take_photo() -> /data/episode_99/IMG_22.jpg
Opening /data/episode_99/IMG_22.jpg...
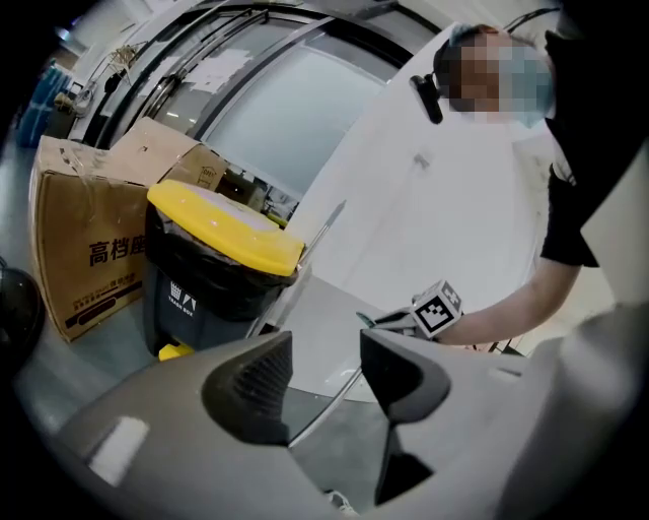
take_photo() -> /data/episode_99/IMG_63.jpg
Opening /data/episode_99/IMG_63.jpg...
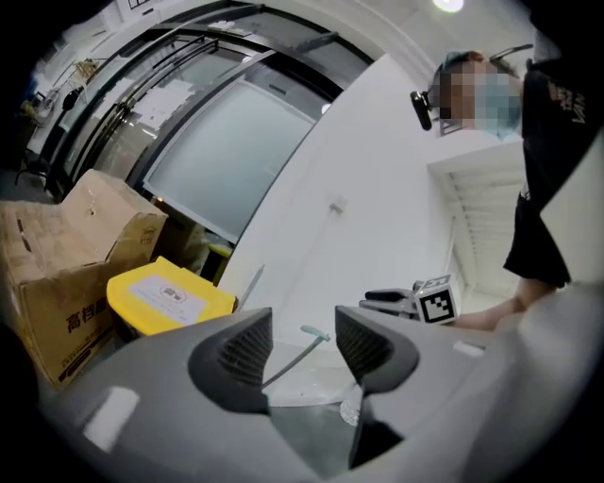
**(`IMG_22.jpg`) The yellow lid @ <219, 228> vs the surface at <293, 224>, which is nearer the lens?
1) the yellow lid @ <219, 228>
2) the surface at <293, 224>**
1)

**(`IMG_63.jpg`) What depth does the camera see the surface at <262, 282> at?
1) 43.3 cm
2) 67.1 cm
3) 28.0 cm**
2)

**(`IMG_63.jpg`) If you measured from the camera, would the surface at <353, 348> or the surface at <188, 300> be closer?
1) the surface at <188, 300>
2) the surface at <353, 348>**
2)

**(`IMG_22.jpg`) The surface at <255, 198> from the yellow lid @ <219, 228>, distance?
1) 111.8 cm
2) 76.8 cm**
1)

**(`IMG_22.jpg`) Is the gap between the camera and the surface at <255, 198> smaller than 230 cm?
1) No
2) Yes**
2)

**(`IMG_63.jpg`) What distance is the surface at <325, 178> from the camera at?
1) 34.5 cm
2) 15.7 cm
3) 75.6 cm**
3)

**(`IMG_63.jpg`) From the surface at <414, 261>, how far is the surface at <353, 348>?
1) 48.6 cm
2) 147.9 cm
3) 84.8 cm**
2)

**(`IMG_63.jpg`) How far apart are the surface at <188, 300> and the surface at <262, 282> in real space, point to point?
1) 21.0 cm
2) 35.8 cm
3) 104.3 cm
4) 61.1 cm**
2)

